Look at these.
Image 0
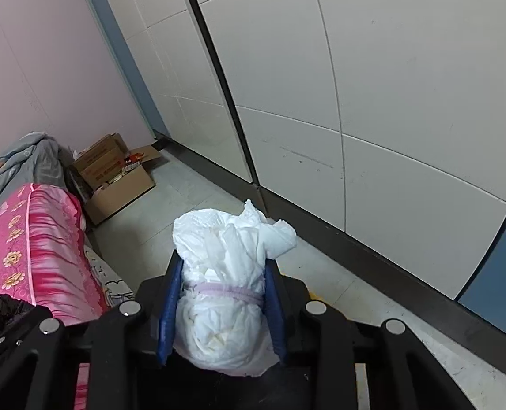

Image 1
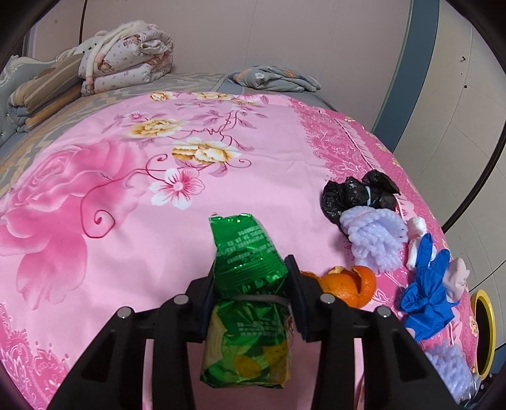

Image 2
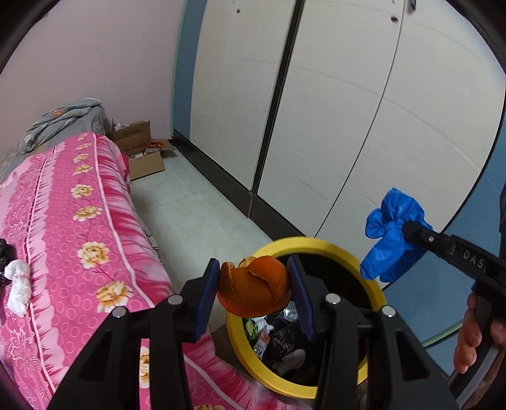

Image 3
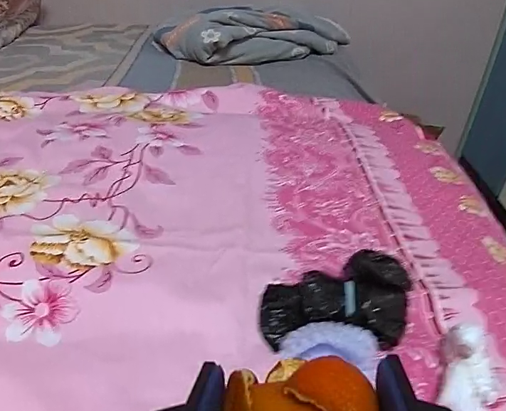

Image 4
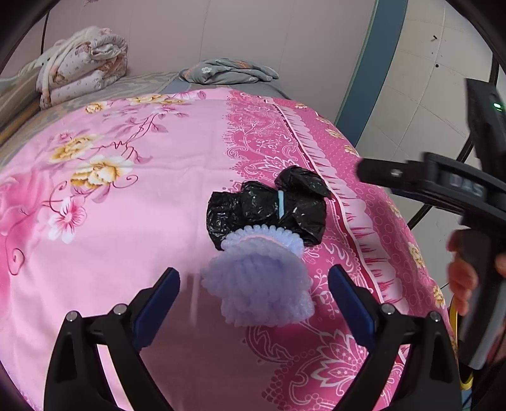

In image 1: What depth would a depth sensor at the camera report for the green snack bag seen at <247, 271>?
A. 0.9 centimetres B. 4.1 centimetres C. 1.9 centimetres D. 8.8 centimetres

D.

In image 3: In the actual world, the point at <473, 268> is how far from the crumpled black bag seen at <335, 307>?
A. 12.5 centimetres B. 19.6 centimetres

B.

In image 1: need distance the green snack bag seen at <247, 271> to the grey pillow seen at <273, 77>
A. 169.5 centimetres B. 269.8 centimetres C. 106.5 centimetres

C.

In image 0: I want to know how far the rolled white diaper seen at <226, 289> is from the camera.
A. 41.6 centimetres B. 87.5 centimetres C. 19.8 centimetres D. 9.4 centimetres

D.

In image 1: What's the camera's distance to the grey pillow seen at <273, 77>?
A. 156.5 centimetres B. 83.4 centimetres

B.

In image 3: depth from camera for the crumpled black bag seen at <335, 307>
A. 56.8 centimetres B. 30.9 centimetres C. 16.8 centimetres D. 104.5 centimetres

B.

